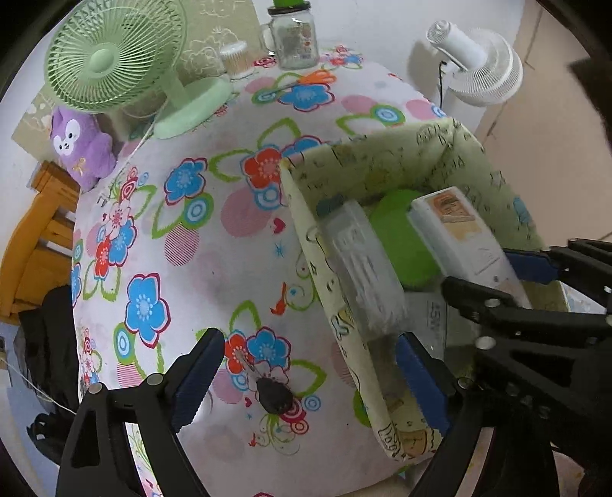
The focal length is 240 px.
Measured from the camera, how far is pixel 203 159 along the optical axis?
0.932ft

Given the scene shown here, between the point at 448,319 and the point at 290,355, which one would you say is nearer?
the point at 448,319

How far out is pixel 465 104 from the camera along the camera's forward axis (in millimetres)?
726

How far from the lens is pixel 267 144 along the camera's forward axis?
0.273 metres

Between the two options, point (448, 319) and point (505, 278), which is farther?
point (448, 319)

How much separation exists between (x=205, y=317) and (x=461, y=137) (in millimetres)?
291

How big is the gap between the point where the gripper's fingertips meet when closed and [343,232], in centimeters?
6.4

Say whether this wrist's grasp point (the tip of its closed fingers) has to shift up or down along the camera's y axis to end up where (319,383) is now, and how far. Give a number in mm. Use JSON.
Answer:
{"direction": "down", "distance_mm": 70}

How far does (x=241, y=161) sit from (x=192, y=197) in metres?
0.078

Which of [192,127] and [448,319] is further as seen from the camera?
[192,127]

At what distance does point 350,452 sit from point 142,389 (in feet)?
0.656

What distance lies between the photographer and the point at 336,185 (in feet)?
0.564

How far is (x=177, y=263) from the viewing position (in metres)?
0.245

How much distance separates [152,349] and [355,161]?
0.288m

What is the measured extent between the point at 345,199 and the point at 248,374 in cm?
18.3

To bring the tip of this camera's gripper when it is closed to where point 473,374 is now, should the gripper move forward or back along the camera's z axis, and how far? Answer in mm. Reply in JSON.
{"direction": "back", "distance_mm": 65}

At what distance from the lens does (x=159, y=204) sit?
276 millimetres

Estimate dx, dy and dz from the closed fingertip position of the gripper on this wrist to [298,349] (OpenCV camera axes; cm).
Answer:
(-0.9, 4.0, 7.4)

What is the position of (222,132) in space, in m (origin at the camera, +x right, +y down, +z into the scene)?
(-0.129, -0.202, 0.295)

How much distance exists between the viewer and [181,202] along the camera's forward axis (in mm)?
269

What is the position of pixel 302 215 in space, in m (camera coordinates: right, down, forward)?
(-0.003, -0.029, 0.129)

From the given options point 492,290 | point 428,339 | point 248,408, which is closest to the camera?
point 492,290

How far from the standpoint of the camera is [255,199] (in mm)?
252

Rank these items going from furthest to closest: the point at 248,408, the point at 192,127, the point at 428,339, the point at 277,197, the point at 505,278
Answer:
1. the point at 192,127
2. the point at 277,197
3. the point at 248,408
4. the point at 428,339
5. the point at 505,278

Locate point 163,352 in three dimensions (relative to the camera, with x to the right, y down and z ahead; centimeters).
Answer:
(-16.7, 9.8, 22.0)

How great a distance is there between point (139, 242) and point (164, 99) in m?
0.358

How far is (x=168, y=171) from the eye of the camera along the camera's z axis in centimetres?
29.2
